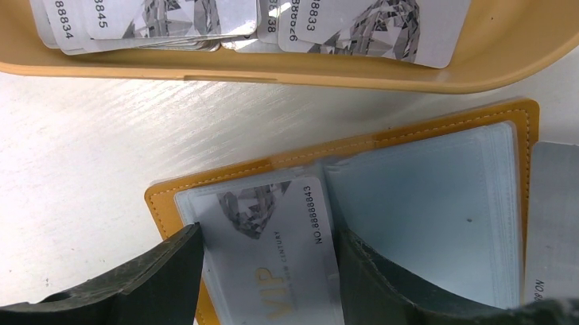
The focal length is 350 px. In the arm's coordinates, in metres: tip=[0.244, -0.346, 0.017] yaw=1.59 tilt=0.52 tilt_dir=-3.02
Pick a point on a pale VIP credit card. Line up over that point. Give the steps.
Pale VIP credit card: pixel (270, 262)
Going straight down, the gripper lands at: (272, 232)
Error right in the picture ≈ -0.001 m
Error up in the picture ≈ -0.011 m
Picture right, in the arm's axes = (cos(yaw), sin(yaw)) = (cos(1.59), sin(1.59)) = (-0.019, 1.000)
Picture up, in the arm's axes = (-sin(yaw), cos(yaw)) = (-1.000, -0.019)
Move = error right × picture right + error up × picture up = -0.001 × (-0.019, 1.000) + (-0.011) × (-1.000, -0.019) = (0.011, -0.001) m
New position = tip + move = (0.244, -0.346) + (0.011, -0.001) = (0.255, -0.347) m
Distance to move = √(0.011² + (-0.001)²) = 0.011 m
Lined up before the move (within 0.02 m)? 0.011 < 0.02, so yes
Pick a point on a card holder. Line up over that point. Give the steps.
Card holder: pixel (518, 111)
Going straight down, the gripper lands at: (272, 232)
Error right in the picture ≈ 0.093 m
Error up in the picture ≈ 0.052 m
Picture right, in the arm's axes = (cos(yaw), sin(yaw)) = (cos(1.59), sin(1.59)) = (-0.019, 1.000)
Picture up, in the arm's axes = (-sin(yaw), cos(yaw)) = (-1.000, -0.019)
Move = error right × picture right + error up × picture up = 0.093 × (-0.019, 1.000) + 0.052 × (-1.000, -0.019) = (-0.054, 0.092) m
New position = tip + move = (0.244, -0.346) + (-0.054, 0.092) = (0.190, -0.254) m
Distance to move = √((-0.054)² + 0.092²) = 0.107 m
Lined up before the move (within 0.02 m)? 0.107 ≥ 0.02, so no
